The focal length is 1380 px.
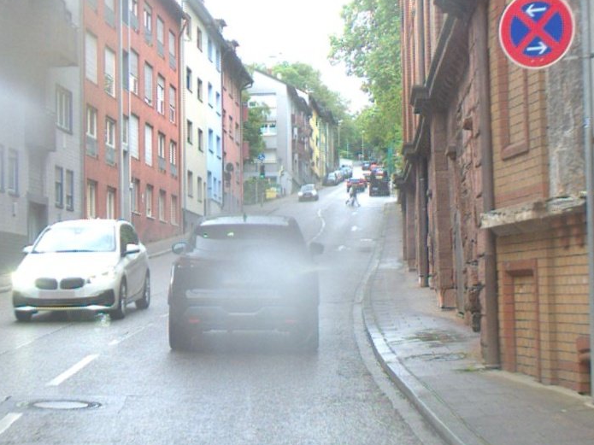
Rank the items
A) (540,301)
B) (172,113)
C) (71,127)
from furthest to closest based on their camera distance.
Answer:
(172,113) > (71,127) > (540,301)

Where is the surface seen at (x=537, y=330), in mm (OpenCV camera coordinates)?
(2210, 946, 12868)

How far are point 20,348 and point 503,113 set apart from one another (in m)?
7.04

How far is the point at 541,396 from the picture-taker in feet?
37.3

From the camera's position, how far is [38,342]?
17818 mm

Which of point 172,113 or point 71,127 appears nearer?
point 71,127

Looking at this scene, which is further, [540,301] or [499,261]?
[499,261]

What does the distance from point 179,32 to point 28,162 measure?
32.1 metres

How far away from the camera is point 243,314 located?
1569 centimetres

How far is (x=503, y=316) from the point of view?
1358 cm

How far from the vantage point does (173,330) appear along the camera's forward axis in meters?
15.8

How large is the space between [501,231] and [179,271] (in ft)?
13.4

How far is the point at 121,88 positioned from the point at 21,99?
15.6 metres

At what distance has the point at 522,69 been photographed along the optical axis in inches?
436

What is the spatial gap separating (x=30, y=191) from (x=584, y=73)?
34024 mm

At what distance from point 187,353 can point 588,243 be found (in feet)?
19.7

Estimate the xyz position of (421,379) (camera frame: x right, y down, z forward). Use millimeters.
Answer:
(1164, 1406, 13016)

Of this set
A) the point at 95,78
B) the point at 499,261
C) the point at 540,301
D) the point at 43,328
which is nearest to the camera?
the point at 540,301

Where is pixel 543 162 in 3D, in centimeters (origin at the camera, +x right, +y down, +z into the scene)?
(204, -47, 1164)

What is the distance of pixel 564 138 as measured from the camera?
12.0 metres

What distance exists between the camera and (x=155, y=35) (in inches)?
2622

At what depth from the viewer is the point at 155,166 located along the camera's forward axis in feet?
217
